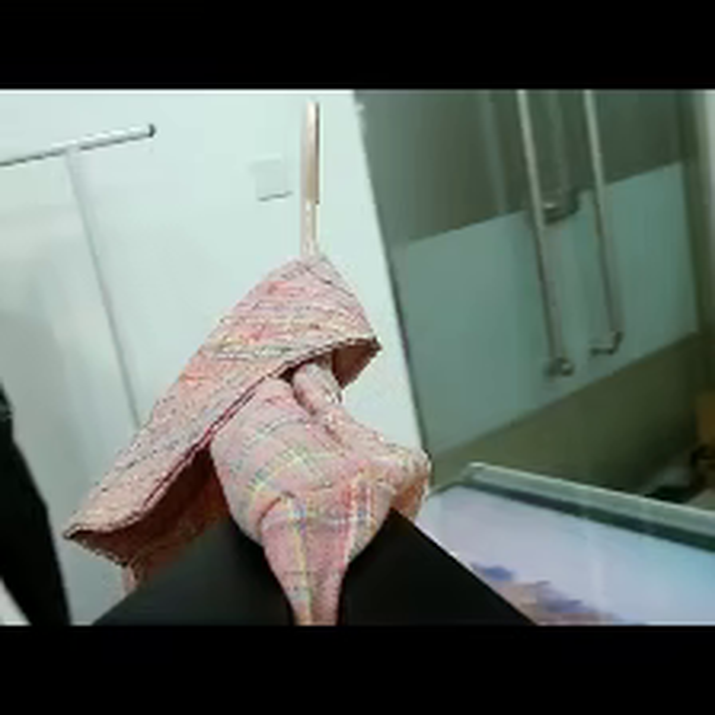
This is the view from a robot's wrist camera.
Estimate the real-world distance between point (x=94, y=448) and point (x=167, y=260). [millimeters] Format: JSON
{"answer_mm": 309}

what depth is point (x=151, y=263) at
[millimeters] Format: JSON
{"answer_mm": 1111}

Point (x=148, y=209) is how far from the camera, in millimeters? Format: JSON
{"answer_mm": 1097}

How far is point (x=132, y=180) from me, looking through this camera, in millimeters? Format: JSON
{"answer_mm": 1080}

